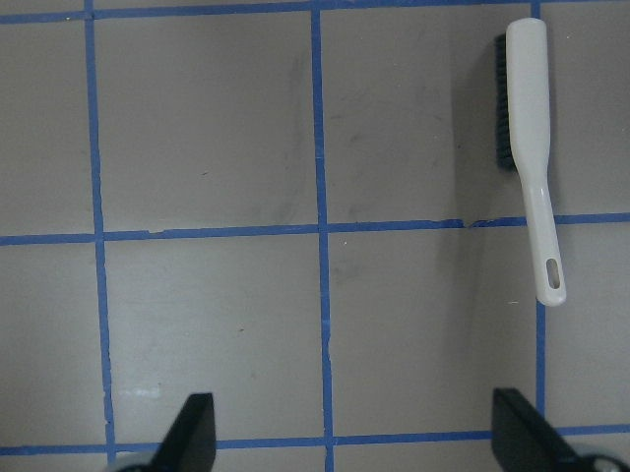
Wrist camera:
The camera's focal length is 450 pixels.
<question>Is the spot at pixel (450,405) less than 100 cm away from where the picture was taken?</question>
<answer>yes</answer>
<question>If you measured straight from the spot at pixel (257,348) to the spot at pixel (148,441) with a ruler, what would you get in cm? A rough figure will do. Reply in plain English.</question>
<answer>distance from the spot at pixel (257,348) to the spot at pixel (148,441) is roughly 16 cm</answer>
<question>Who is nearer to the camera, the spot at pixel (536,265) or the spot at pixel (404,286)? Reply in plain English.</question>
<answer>Of the spot at pixel (404,286) and the spot at pixel (536,265), the one nearer the lens is the spot at pixel (536,265).</answer>
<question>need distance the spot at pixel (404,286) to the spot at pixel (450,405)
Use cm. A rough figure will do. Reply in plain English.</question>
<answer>The spot at pixel (450,405) lies at a distance from the spot at pixel (404,286) of about 14 cm.</answer>
